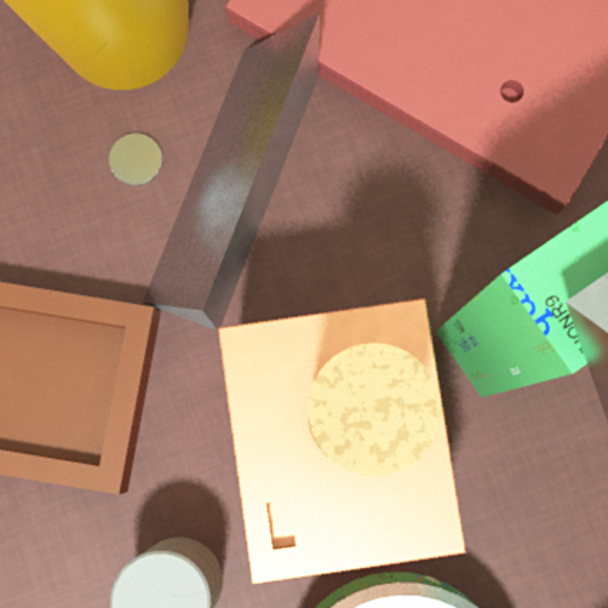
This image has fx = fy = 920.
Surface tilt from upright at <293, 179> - 90°
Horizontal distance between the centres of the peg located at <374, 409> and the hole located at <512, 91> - 14.2 cm
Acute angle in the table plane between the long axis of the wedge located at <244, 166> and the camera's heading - 22°
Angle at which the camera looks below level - 81°
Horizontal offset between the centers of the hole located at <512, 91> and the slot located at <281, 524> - 18.3 cm
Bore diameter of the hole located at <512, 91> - 0.9 cm
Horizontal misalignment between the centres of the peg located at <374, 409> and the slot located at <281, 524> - 4.1 cm
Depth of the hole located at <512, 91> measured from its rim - 0.8 cm
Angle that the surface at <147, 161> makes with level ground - 0°
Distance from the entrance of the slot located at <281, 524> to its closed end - 0.6 cm
